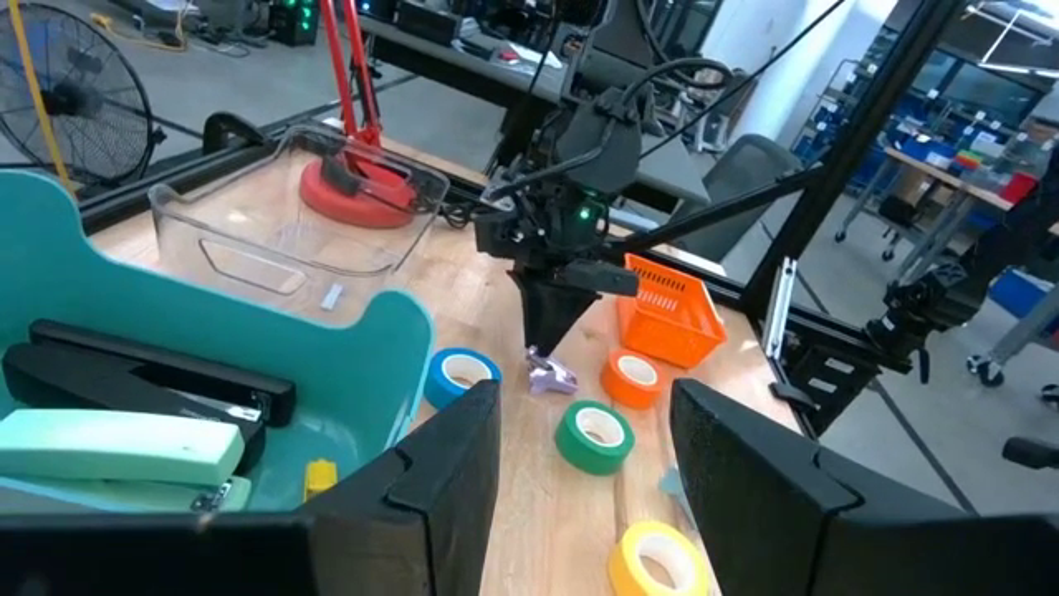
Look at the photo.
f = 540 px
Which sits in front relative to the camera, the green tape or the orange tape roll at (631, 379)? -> the green tape
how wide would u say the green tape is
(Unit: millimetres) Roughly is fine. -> 58 mm
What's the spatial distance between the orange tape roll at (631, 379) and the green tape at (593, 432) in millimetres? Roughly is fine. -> 99 mm
